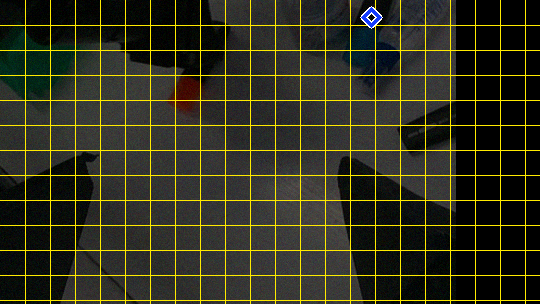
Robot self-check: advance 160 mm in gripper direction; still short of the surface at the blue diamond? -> Yes.
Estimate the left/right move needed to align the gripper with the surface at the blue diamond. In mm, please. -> For the surface at the blue diamond: 134 mm to the right.
